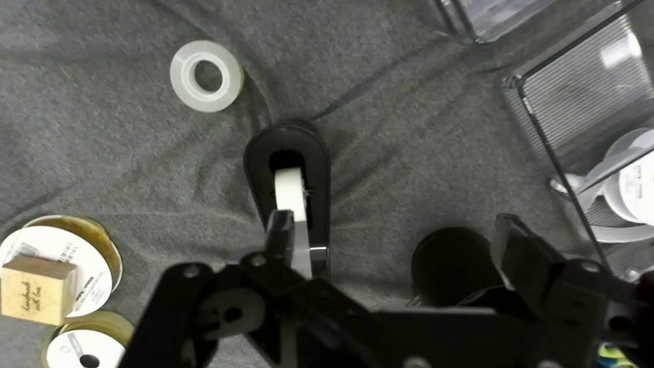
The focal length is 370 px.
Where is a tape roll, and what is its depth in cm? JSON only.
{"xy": [205, 101], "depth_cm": 29.4}
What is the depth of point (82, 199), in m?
0.335
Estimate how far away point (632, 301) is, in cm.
11.1
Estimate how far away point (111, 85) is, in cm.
30.3
